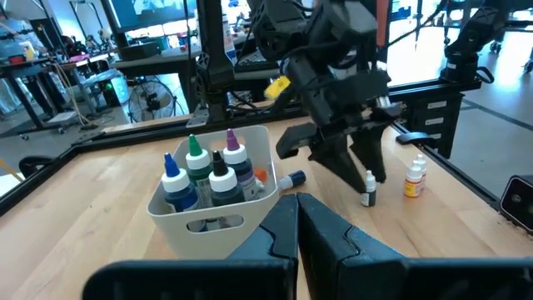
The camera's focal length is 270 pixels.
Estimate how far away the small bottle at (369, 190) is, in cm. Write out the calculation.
True size ≈ 4.2 cm
Edge pixels: (367, 206), (372, 174)
Size in pixels = sqrt((372 - 367)^2 + (206 - 174)^2) = 32 px
Distance = focal length * true size / size in pixels = 270 * 4.2 / 32 = 35.4 cm
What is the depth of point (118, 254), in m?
0.34
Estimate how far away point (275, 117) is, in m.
0.66
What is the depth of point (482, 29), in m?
0.57
